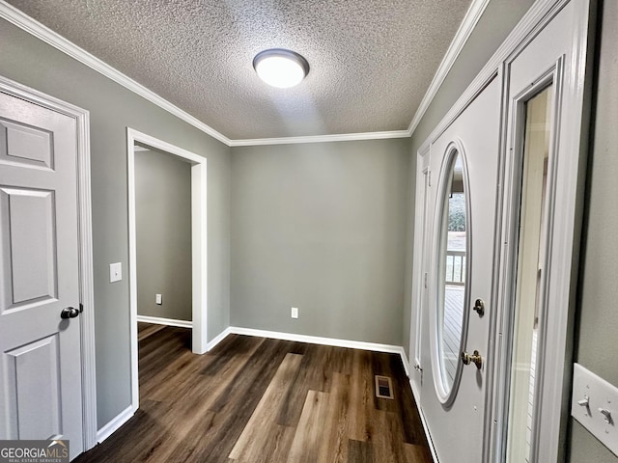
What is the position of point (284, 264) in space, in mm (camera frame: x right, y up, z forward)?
(-297, -402, 2990)

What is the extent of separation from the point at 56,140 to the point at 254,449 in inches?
84.5

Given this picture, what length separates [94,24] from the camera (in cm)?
123

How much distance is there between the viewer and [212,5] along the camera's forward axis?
3.60 feet

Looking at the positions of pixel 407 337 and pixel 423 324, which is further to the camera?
pixel 407 337

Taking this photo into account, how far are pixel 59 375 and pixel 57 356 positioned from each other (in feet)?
0.37

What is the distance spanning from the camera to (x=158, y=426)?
174 cm

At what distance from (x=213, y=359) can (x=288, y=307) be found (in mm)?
949

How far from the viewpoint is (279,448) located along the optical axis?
62.7 inches

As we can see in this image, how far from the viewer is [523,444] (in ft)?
2.75

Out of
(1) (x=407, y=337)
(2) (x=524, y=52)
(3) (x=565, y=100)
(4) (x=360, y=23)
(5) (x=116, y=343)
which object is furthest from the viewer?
(1) (x=407, y=337)

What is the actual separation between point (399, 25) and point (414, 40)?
0.15 meters

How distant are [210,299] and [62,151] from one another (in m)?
1.90

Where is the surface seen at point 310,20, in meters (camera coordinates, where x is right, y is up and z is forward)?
(0.01, 1.00, 1.17)

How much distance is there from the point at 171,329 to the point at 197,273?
4.01ft

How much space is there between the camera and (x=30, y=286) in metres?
1.27

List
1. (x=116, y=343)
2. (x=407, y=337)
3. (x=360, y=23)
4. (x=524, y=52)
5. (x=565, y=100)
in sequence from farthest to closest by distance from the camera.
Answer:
(x=407, y=337)
(x=116, y=343)
(x=360, y=23)
(x=524, y=52)
(x=565, y=100)

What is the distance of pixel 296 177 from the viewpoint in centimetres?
290

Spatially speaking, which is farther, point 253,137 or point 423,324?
point 253,137

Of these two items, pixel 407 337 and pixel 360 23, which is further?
pixel 407 337

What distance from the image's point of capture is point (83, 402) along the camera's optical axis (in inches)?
59.5

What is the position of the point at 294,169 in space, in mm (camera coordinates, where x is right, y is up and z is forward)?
(-163, 727, 2895)

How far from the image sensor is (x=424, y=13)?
3.69 feet
